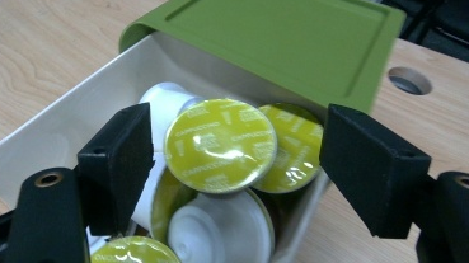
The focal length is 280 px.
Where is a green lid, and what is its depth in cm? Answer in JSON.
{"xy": [308, 36], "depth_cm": 16.9}
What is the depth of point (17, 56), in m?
0.339
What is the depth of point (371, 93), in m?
0.136
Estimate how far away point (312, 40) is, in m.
0.167
